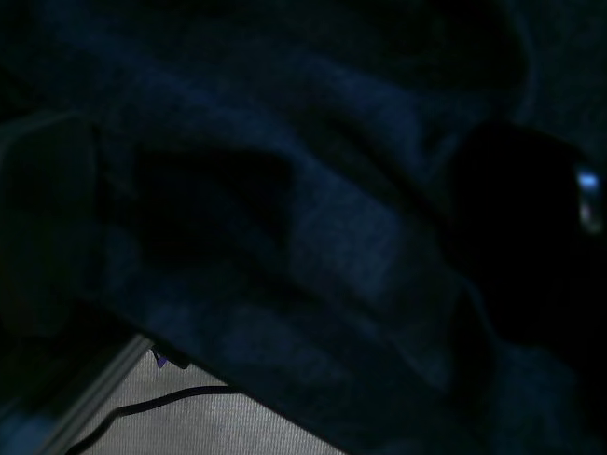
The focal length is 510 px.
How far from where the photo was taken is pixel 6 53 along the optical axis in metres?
0.133

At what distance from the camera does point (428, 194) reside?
0.442 ft

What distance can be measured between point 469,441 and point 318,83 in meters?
0.110

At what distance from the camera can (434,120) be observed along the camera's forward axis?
133mm

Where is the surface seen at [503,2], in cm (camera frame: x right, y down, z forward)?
(4.7, -5.3, 12.0)

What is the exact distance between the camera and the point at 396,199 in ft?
0.452

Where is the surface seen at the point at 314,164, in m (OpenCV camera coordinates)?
(0.003, -0.017, 0.134)

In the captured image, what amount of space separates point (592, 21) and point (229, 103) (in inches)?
3.68

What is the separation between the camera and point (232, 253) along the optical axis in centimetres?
14.2

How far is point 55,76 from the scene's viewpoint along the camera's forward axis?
0.132 meters

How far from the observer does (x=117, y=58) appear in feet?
0.419

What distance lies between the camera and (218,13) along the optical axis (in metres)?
0.129

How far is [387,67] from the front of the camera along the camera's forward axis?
0.131 m

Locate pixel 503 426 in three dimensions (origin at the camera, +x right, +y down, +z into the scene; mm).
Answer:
(57, 57, 153)

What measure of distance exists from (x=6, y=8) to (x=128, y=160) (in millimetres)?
54

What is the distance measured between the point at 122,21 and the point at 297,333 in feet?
0.319

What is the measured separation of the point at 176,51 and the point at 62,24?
0.104 ft

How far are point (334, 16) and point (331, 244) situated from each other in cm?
5.9
